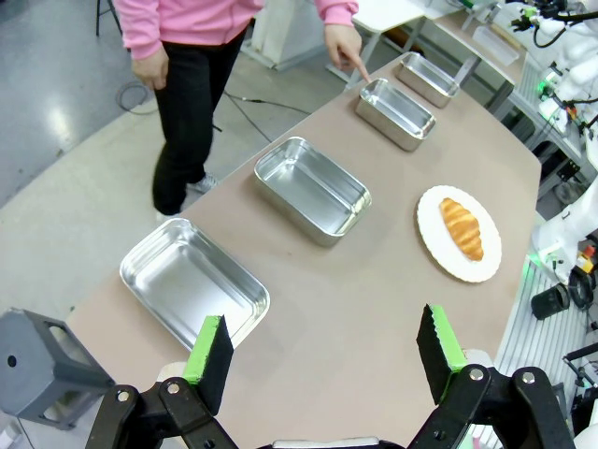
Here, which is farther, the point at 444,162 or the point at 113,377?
the point at 444,162

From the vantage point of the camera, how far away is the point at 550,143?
5.216 ft

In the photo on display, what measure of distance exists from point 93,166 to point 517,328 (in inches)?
74.23

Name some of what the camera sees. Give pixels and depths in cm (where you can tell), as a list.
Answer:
- grey stool (42, 366): 67.4 cm
- bread (462, 228): 63.1 cm
- container (397, 113)

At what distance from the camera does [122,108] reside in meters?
1.673

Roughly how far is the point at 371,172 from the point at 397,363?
1.223 feet

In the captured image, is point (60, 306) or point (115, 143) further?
point (115, 143)

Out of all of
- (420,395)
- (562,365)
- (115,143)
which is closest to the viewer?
(420,395)

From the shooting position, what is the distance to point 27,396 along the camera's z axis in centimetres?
62.1

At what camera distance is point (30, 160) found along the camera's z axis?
1370mm

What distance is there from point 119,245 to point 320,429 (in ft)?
4.174

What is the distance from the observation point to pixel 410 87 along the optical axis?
0.876 metres

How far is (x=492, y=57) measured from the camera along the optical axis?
4.481 ft

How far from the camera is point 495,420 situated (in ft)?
0.293

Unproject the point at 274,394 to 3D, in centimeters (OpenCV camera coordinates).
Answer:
(-3.4, 22.6, 42.9)

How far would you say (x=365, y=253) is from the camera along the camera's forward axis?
577 millimetres

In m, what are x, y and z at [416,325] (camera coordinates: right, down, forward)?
(0.199, 0.162, 0.537)

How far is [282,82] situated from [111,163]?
3.984 ft
